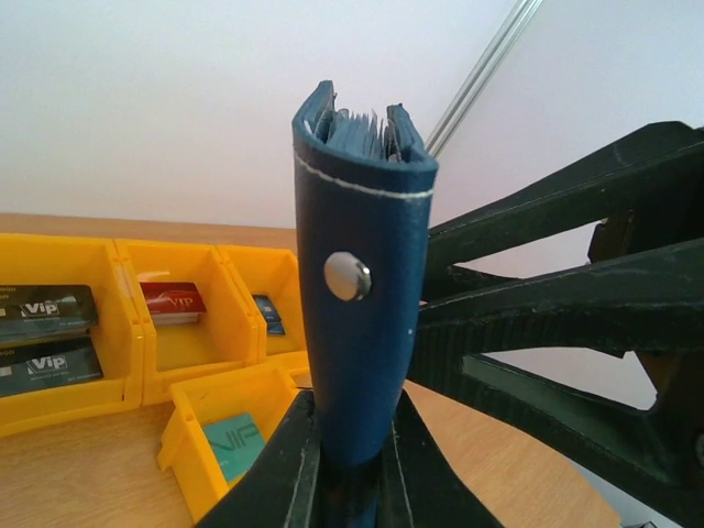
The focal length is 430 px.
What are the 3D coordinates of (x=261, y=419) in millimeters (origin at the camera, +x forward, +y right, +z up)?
(457, -93, -169)

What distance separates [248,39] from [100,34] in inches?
6.81

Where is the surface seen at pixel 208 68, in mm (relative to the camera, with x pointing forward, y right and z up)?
(552, -181, 248)

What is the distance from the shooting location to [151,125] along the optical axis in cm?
55.7

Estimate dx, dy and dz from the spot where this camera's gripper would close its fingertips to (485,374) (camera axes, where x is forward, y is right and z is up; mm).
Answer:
(1, 30, 8)

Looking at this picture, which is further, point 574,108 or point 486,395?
point 574,108

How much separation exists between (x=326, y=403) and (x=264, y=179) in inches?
27.48

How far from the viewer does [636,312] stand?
7.3 cm

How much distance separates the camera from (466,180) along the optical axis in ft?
2.88

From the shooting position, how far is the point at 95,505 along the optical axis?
336mm

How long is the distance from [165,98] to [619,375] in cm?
79.7

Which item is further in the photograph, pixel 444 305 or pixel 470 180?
pixel 470 180

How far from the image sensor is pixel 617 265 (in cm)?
7.9

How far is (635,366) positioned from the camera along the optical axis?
2.235 ft

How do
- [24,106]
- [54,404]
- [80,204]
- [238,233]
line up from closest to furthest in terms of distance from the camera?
[54,404], [24,106], [80,204], [238,233]

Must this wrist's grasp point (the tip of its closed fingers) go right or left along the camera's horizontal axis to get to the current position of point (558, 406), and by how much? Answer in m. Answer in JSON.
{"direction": "right", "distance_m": 0.047}

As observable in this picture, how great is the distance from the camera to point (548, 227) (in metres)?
0.11

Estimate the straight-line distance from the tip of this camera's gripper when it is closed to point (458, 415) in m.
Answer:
0.61

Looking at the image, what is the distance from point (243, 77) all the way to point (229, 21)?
0.07 meters

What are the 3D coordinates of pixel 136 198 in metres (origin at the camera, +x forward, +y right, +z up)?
(0.615, -0.304, 0.089)

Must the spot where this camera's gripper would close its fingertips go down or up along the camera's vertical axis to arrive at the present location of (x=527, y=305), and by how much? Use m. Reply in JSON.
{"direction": "up", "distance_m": 0.025}

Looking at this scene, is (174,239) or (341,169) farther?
(174,239)

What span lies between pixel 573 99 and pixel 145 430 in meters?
0.81

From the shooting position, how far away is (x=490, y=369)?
9.8cm

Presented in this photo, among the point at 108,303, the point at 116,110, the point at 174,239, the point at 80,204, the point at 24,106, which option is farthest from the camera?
the point at 174,239

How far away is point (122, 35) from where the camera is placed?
0.47 metres

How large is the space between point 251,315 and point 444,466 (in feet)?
1.42
